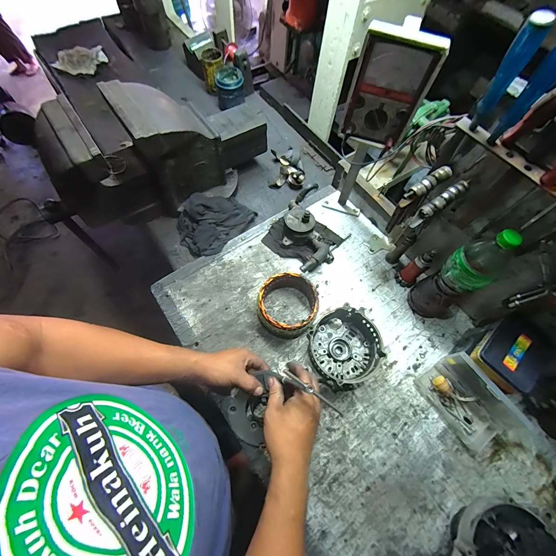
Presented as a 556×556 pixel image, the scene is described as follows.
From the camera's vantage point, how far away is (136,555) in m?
0.22

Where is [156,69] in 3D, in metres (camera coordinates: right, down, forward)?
(-0.459, -0.786, 1.036)

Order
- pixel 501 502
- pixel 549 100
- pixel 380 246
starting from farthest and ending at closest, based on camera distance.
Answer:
pixel 380 246
pixel 501 502
pixel 549 100

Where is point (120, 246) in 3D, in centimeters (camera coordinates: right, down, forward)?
(-95.1, -19.2, 165.9)

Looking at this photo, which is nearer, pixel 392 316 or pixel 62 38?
pixel 392 316

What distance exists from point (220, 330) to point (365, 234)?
0.46 metres

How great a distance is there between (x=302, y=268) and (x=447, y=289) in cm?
30.1

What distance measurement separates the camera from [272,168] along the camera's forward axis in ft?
2.95

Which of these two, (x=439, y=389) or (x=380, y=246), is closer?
(x=439, y=389)

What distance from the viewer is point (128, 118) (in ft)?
1.82

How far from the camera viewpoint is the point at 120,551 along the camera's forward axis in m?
0.21

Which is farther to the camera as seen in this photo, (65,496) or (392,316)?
(392,316)

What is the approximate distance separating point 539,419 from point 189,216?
900 mm

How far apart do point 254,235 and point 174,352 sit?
0.38 m

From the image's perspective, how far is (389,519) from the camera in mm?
490

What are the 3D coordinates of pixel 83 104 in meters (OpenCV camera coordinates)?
(-0.663, -0.593, 0.938)

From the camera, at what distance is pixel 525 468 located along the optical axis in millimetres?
530

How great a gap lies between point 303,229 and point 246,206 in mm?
226

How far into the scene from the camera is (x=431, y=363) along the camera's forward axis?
1.985 ft

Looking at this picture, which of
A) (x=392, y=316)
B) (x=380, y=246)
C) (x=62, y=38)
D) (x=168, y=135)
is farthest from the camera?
(x=62, y=38)

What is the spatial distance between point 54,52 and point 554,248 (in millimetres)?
1596

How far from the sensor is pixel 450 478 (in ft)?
1.70

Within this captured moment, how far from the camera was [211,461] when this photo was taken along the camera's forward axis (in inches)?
14.88
